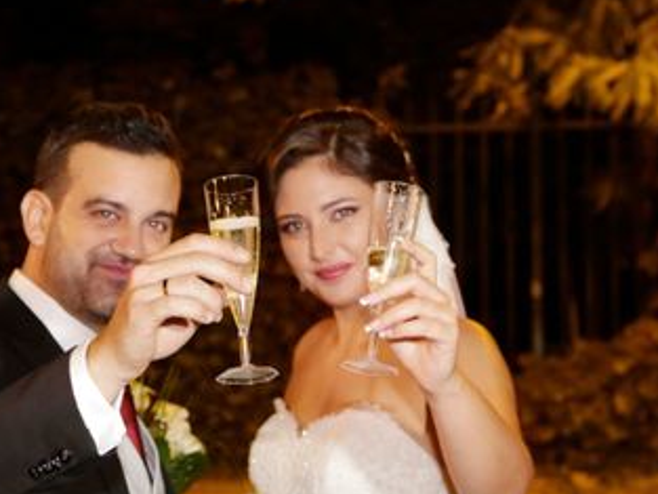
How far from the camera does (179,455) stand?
4.64 metres

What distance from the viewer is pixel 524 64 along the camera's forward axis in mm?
10417

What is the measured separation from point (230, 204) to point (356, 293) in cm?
99

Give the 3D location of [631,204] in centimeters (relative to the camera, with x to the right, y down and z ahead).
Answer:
(172, -24, 1124)

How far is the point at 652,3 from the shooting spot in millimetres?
9776

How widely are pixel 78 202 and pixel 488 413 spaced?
812mm

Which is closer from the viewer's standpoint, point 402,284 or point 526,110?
point 402,284

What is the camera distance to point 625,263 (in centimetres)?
1151

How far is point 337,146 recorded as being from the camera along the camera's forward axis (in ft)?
13.2

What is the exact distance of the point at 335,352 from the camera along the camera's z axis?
4414mm

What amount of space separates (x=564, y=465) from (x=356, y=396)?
648cm

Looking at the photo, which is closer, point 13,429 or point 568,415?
point 13,429

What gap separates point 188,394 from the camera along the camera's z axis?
579cm

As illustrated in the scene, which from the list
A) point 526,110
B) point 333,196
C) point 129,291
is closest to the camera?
point 129,291

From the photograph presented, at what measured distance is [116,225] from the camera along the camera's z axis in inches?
127

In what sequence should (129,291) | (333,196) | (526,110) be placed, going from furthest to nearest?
(526,110) > (333,196) > (129,291)

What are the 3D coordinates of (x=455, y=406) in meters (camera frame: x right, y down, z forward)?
(0.22, 0.28, 3.37)

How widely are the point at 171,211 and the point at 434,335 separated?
0.57 m

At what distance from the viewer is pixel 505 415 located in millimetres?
3692

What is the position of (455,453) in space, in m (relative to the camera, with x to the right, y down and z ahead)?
(0.22, 0.37, 3.46)

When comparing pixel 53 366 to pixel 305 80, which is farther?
pixel 305 80

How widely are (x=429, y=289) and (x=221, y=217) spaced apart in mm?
343

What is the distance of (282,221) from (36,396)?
136 cm
